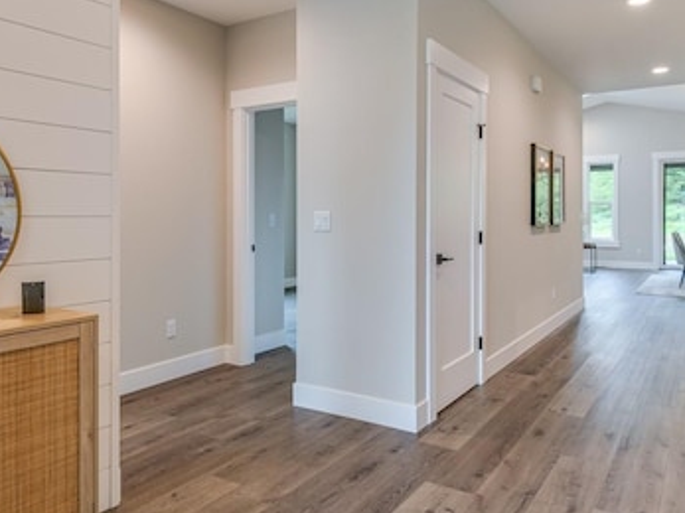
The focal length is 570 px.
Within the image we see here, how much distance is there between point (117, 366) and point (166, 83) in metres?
2.32

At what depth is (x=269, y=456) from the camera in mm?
2894

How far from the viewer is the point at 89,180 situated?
2134 millimetres

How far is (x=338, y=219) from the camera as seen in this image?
130 inches

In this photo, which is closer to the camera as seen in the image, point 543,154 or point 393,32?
point 393,32

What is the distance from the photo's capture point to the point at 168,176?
401 centimetres

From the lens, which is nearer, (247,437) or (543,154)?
(247,437)

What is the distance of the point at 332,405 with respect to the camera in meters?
3.43

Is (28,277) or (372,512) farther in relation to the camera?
(372,512)

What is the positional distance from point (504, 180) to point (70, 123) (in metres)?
3.18

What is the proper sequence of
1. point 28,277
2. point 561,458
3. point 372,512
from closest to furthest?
point 28,277
point 372,512
point 561,458

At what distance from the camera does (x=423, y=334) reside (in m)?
3.16

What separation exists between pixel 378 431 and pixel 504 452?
2.19 ft

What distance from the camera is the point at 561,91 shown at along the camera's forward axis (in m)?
5.93

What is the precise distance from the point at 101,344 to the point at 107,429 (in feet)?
1.08

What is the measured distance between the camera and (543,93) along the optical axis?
17.4 feet

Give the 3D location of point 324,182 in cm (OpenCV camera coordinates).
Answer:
(-10, -45, 334)

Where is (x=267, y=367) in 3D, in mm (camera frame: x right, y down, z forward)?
(-557, 819, 4430)

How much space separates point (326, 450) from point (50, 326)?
5.29ft

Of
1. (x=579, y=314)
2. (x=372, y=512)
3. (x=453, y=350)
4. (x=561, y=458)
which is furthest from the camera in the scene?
(x=579, y=314)

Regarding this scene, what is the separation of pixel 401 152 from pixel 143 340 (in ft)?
7.15

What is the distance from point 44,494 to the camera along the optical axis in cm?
180

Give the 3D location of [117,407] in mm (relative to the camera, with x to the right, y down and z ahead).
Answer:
(-867, 572, 2314)
